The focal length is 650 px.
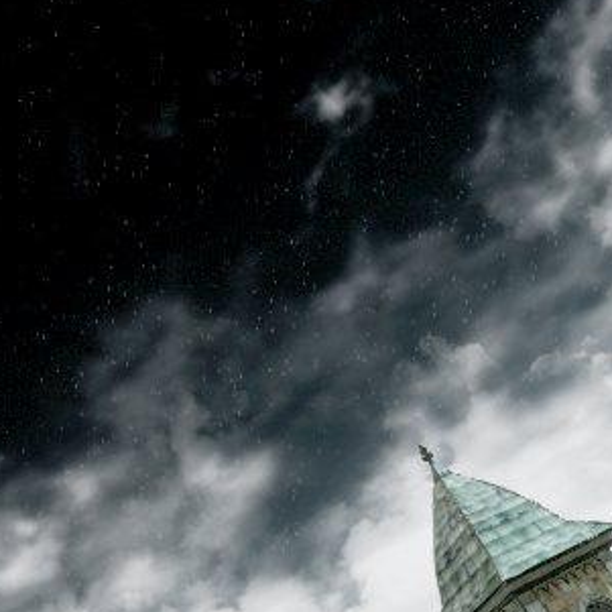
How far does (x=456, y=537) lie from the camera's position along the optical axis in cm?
2430

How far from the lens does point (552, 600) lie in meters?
21.2

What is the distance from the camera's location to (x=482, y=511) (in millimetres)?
24283

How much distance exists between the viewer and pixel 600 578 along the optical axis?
73.3 feet

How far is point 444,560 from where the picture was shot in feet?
81.7

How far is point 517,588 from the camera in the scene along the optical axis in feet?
68.4

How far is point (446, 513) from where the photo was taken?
25.3m
